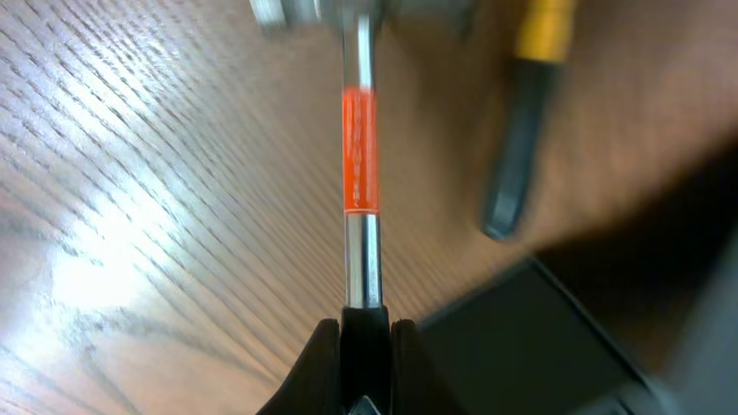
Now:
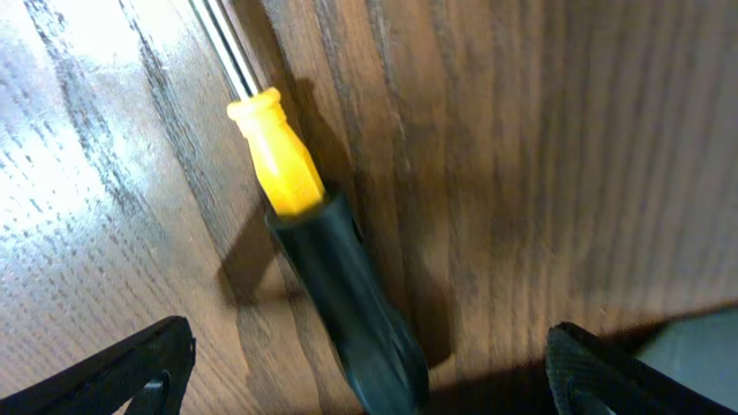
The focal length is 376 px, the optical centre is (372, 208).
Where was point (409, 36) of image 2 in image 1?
out of view
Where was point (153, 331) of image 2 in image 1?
on the gripper
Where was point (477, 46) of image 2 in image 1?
out of view
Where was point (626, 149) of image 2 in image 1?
out of view
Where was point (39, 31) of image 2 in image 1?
out of view
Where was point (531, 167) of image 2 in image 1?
out of view
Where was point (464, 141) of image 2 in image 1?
out of view
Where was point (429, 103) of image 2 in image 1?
out of view
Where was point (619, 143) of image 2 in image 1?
out of view
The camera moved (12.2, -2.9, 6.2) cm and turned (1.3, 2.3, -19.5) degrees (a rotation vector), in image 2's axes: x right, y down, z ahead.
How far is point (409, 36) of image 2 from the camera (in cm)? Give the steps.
In image 1: out of view, so can't triangulate
Depth ≈ 7.4 cm
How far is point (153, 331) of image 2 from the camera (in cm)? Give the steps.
In image 1: it moves with the camera, so can't triangulate
Depth ≈ 8.2 cm
